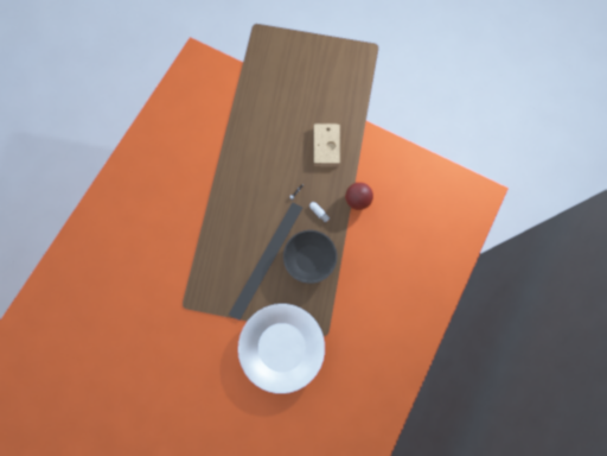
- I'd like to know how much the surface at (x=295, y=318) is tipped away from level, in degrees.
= 29
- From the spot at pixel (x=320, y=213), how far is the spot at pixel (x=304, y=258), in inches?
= 4
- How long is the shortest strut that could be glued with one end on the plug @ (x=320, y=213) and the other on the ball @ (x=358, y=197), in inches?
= 2
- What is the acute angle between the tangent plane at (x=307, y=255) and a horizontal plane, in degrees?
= 0
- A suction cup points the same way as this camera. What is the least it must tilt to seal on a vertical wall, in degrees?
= 76
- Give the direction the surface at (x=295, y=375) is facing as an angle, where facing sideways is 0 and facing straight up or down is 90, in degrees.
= 61
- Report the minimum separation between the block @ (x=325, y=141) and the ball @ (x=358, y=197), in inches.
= 2
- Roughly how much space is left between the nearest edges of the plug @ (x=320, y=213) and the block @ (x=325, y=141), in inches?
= 3
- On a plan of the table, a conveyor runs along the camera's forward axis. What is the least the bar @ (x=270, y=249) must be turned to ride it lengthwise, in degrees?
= 28
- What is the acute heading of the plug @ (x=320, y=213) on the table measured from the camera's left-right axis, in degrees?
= 48
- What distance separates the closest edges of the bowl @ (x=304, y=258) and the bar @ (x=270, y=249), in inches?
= 1
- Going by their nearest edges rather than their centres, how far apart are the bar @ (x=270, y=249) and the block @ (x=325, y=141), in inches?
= 4
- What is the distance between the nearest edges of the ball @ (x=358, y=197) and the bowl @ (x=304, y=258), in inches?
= 3
